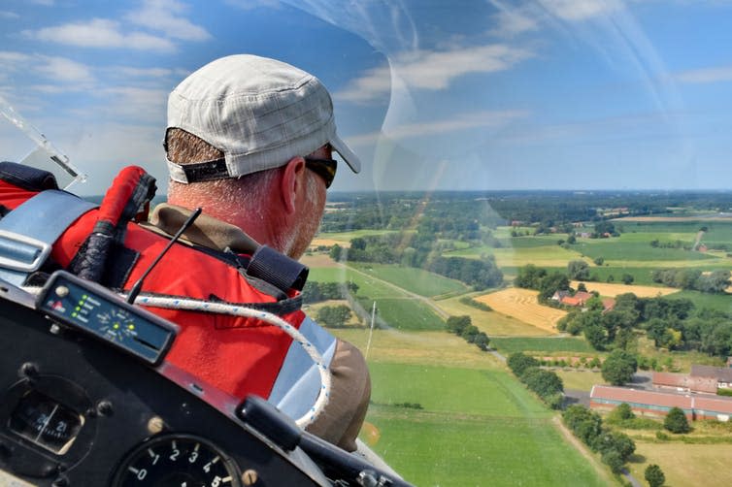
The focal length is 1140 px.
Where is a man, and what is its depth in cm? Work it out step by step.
Location: (261, 186)
Endpoints: (220, 58), (349, 448)
Size in the image = √((349 - 220)² + (448 - 58)²) = 411 px
Real size ≈ 62.7 cm
Depth = focal length · real size / size in the image = 1140 · 62.7 / 411 = 173.9 cm
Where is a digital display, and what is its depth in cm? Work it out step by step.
Location: (107, 316)
Endpoints: (45, 287), (169, 345)
Size in the image = √((169 - 45)² + (345 - 287)²) = 137 px
Real size ≈ 16.0 cm
Depth = focal length · real size / size in the image = 1140 · 16.0 / 137 = 133.1 cm
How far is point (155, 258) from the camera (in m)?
1.515
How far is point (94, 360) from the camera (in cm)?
134.5
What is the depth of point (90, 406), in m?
1.350
